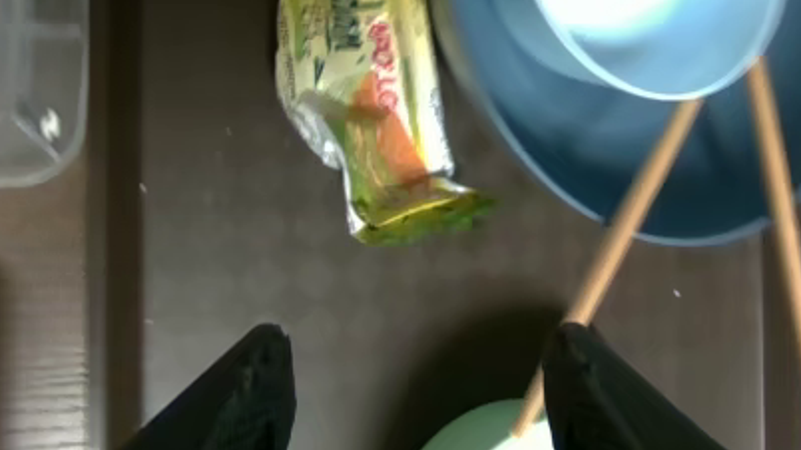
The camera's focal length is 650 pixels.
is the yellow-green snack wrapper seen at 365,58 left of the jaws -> yes
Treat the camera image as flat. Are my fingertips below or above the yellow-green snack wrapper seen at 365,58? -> below
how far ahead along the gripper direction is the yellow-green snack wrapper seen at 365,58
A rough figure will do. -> 0.13 metres
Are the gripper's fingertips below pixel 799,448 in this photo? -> no
